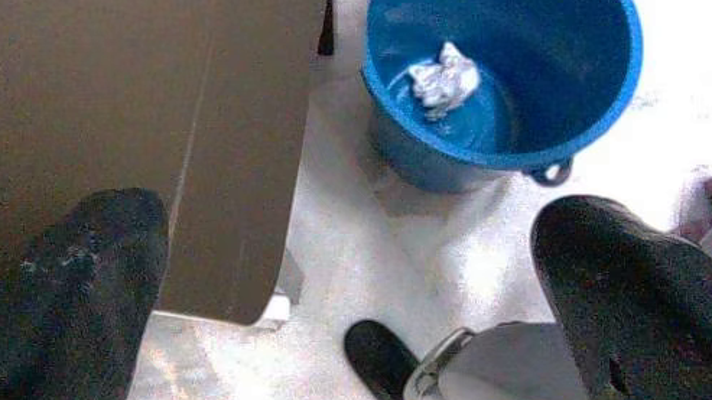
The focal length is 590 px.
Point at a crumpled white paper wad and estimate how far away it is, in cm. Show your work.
Position in the image: (444, 80)
Opposite edges: (417, 98), (472, 60)
Apparent size = sqrt((472 - 417)^2 + (98 - 60)^2) = 67 px
Physical size ≈ 8.7 cm
Distance from the camera = focal length * physical size / apparent size = 590 * 8.7 / 67 = 76.6 cm
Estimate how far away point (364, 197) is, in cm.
73.2
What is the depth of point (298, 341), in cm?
69.1
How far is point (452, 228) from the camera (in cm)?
72.0
